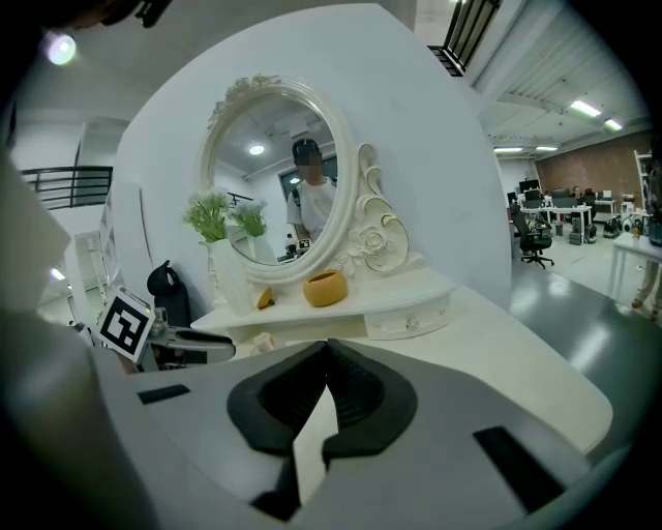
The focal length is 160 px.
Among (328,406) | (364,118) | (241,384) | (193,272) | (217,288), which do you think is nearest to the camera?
(241,384)

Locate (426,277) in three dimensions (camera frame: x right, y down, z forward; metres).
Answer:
(0.206, 0.034, 0.305)

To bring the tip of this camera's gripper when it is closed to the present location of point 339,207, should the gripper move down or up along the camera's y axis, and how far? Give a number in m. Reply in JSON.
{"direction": "up", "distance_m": 0.181}

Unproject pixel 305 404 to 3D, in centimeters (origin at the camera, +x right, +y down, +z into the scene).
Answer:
(-1.5, 8.4, 7.3)

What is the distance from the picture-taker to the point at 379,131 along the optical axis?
13.00 inches

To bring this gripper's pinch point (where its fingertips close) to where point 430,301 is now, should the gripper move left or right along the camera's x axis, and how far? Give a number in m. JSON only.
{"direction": "right", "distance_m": 0.186}

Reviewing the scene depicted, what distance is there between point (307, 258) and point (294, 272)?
56mm

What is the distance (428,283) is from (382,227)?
0.533 ft

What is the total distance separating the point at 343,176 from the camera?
1.101 ft

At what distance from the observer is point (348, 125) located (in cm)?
30.7

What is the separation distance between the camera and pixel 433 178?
33.1cm

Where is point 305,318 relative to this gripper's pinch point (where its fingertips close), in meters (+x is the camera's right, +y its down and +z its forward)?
(-0.045, 0.063, 0.203)

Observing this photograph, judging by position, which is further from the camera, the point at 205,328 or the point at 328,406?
the point at 205,328

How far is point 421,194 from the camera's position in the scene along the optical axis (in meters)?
0.345

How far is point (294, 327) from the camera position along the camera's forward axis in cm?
42.7

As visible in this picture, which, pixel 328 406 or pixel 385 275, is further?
pixel 385 275

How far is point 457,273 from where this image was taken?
36.2cm

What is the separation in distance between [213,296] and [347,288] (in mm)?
503

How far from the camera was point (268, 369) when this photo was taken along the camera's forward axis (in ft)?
0.212

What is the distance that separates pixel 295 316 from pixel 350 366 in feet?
0.866

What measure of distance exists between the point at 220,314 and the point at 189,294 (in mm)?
458

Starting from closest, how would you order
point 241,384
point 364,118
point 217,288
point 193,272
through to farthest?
point 241,384
point 364,118
point 217,288
point 193,272

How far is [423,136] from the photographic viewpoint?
0.311 meters

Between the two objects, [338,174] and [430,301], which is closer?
[430,301]

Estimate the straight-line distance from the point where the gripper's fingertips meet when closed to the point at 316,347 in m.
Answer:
0.014

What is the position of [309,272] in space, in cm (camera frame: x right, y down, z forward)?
(-5.5, 2.7, 40.0)

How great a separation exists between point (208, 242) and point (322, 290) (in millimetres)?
330
